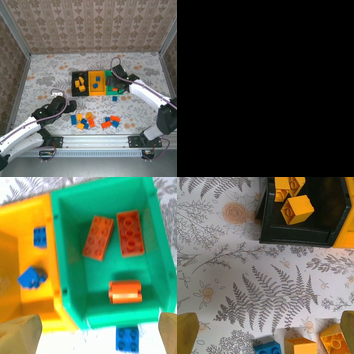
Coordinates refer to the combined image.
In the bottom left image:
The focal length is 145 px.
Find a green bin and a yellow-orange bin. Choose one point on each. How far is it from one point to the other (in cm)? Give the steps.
Green bin: at (71, 251), depth ≈ 18.7 cm
Yellow-orange bin: at (1, 251), depth ≈ 22.7 cm
Offset across the image ≈ 11.9 cm
Depth offset = 22.7 - 18.7 = 4.0 cm
Total distance = sqrt(offset across the image^2 + depth offset^2) = sqrt(11.9^2 + 4.0^2) = 12.6 cm
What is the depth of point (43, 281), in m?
0.241
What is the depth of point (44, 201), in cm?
17.8
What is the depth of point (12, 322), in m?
0.078
